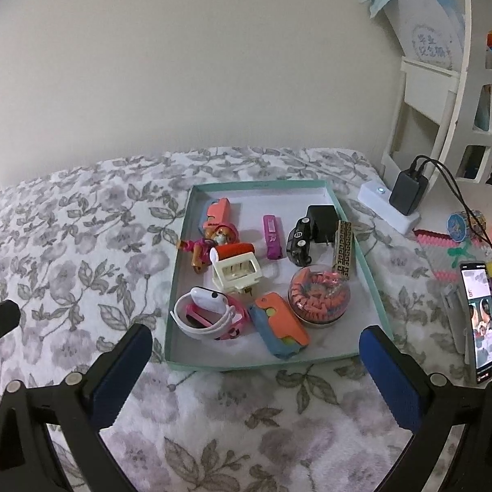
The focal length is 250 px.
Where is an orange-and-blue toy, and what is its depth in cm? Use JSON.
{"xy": [284, 335], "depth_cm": 24.0}
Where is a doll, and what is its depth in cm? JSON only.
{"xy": [220, 234], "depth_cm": 31.4}
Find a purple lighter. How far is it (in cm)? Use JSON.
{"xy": [273, 242], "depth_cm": 33.8}
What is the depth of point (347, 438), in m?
0.18
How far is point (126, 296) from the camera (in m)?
0.30
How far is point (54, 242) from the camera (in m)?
0.37
